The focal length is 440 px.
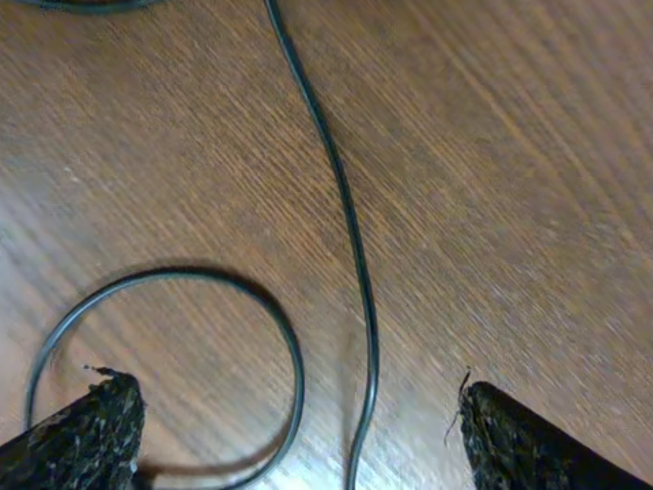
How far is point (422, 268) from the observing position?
6.20 inches

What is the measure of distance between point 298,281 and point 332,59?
0.245 ft

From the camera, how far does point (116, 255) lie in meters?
0.151

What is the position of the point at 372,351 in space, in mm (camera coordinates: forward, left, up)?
(162, -16, -39)

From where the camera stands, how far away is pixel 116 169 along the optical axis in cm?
14.5

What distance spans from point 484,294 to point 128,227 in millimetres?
128

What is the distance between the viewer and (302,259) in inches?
6.08

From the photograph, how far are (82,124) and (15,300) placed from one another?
67 mm

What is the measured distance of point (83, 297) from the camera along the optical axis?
0.153 meters

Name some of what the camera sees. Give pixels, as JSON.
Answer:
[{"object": "cables", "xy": [348, 204]}]

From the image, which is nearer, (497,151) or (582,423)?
(497,151)

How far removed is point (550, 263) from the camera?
0.160 metres

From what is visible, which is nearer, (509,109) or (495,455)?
(495,455)

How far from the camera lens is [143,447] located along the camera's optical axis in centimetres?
16.5

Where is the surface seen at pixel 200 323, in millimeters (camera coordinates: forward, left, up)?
(157, 45, -28)

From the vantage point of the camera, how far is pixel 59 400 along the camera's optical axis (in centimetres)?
16.0

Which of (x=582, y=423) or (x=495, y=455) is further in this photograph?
(x=582, y=423)

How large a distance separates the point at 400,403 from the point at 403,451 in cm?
2.0
